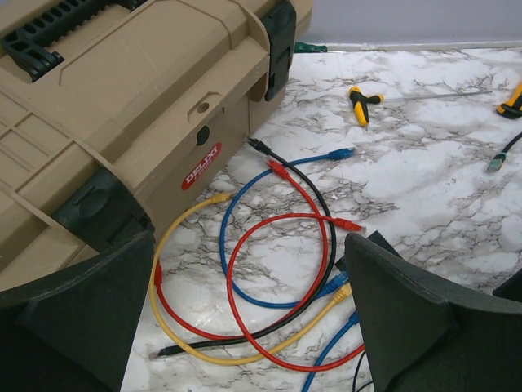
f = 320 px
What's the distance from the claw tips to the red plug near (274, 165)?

325 millimeters.

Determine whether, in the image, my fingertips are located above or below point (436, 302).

Above.

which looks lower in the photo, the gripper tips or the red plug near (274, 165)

The gripper tips.

